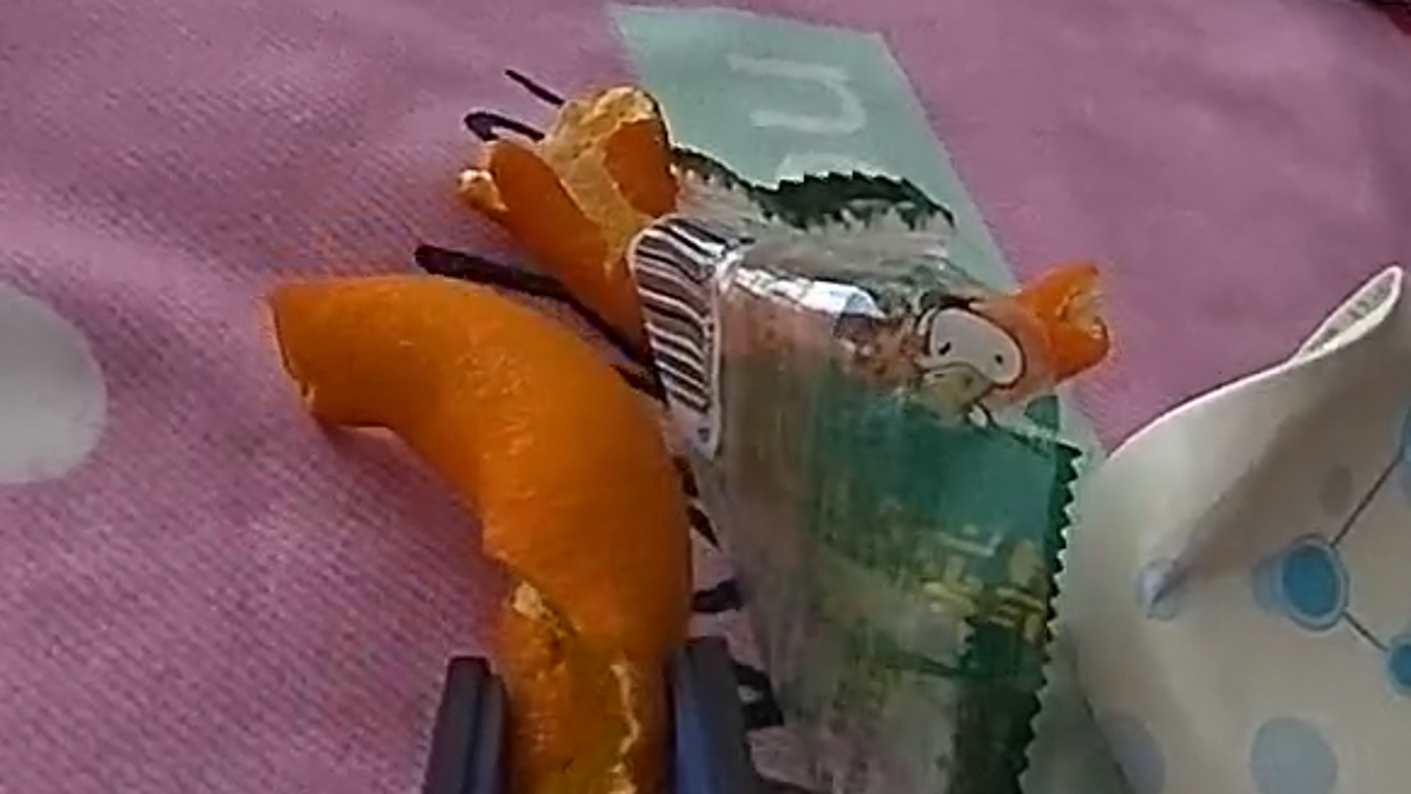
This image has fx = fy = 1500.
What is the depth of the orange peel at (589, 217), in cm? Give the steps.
Actual size ≈ 2.2 cm
Endpoints: (543, 268), (667, 132)
Size in pixels = √((667 − 543)² + (268 − 132)²) = 184 px
Distance = focal length × actual size ÷ size in pixels = 1500 × 2.2 ÷ 184 = 17.9 cm
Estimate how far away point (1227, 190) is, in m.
0.231
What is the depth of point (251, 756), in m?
0.130
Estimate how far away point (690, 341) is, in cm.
14.1
